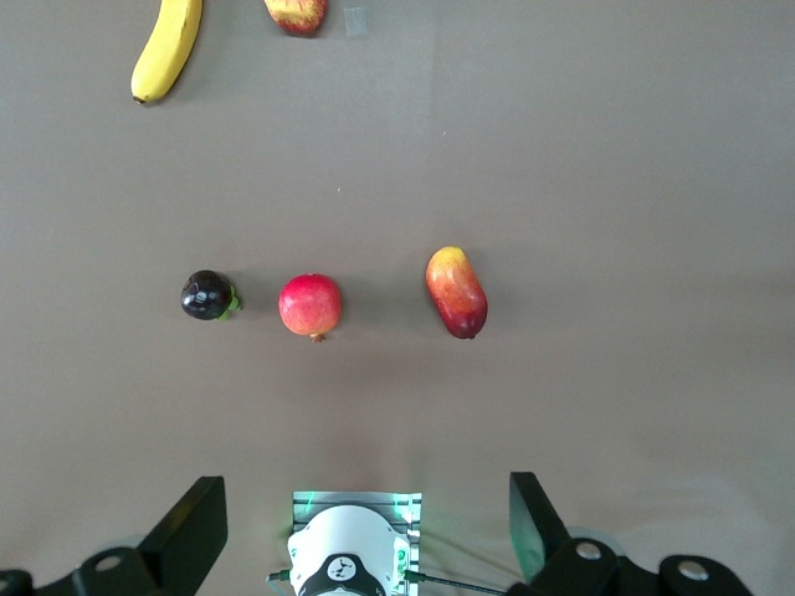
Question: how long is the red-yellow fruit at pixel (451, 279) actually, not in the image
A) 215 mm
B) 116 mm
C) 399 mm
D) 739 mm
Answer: B

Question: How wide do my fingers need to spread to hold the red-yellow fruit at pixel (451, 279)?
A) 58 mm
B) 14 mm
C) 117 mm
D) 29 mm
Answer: A

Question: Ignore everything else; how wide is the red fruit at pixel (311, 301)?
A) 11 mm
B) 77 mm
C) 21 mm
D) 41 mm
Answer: B

